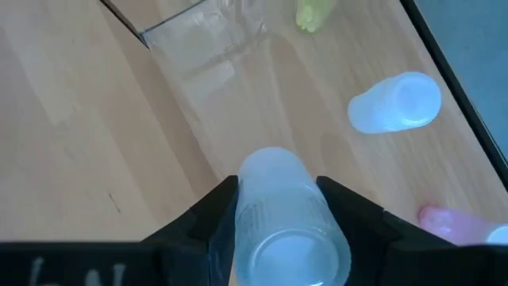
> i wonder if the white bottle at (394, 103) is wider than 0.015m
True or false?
true
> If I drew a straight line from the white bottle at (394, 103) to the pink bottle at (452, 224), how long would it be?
It's about 9.2cm.
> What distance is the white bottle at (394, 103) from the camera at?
Its depth is about 14.4cm.
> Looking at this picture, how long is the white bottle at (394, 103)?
About 6.5cm.
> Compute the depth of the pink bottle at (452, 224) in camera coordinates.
Its depth is about 16.4cm.
